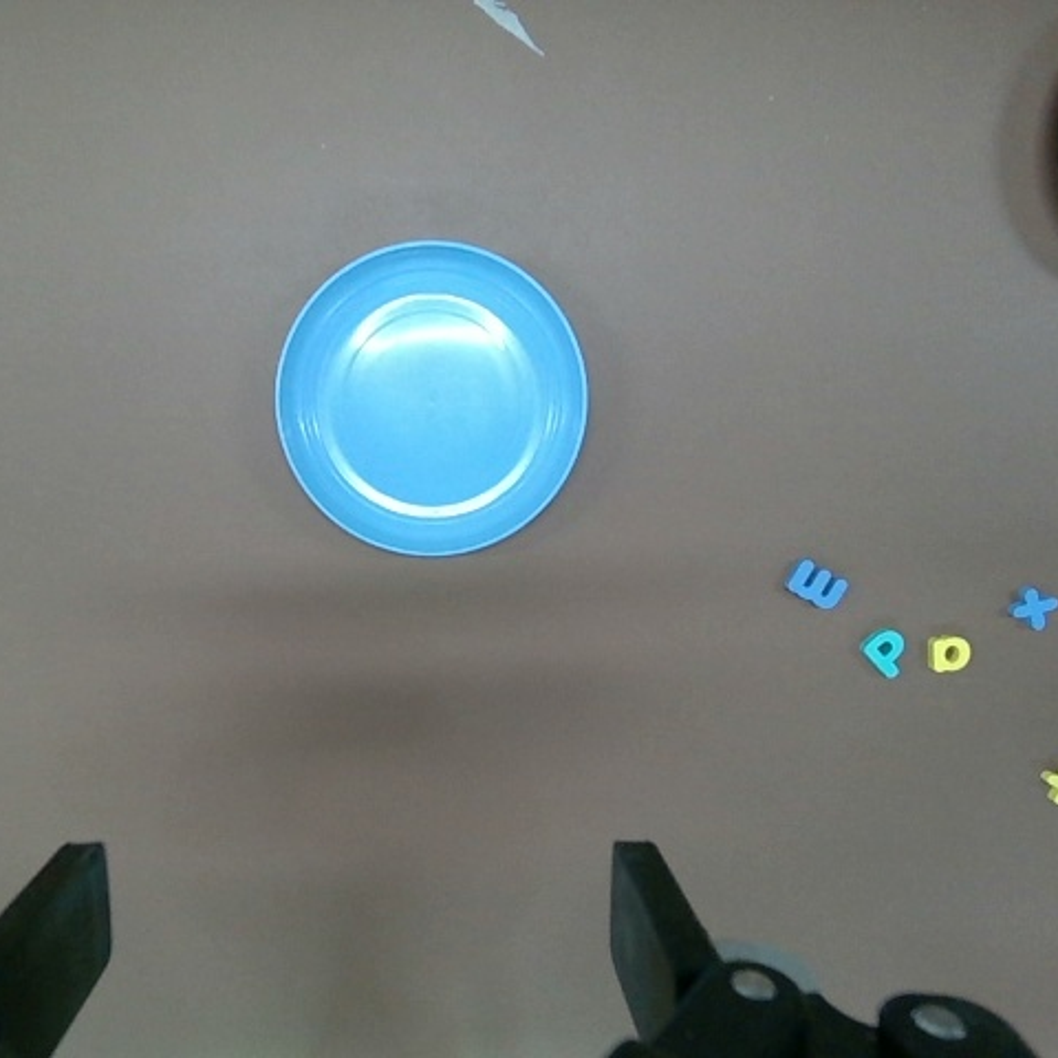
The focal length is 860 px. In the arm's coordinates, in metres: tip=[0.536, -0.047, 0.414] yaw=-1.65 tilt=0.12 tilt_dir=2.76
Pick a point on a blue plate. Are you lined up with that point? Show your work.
Blue plate: at (433, 373)
Going straight down, the gripper lands at: (422, 509)
Offset right in the image ≈ 0.009 m
Offset up in the image ≈ 0.088 m
Image right, in the arm's axes = (cos(yaw), sin(yaw)) = (cos(-1.65), sin(-1.65)) = (-0.079, -0.997)
Image up, in the arm's axes = (-sin(yaw), cos(yaw)) = (0.997, -0.079)
Move = offset right × image right + offset up × image up = 0.009 × (-0.079, -0.997) + 0.088 × (0.997, -0.079) = (0.087, -0.016) m
Goal = tip + move = (0.536, -0.047) + (0.087, -0.016) = (0.623, -0.063) m
Distance to move = √(0.087² + (-0.016)²) = 0.088 m
Lined up (within 0.02 m)? 0.088 ≥ 0.02, so no
